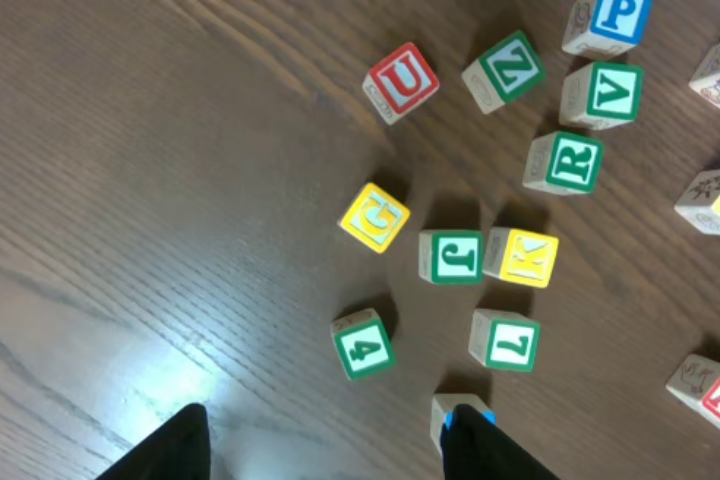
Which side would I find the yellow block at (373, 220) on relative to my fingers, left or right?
Right
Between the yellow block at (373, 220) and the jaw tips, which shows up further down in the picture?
The jaw tips
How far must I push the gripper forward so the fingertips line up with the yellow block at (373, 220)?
Approximately 18.1 centimetres
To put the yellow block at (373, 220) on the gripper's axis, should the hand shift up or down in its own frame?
Down
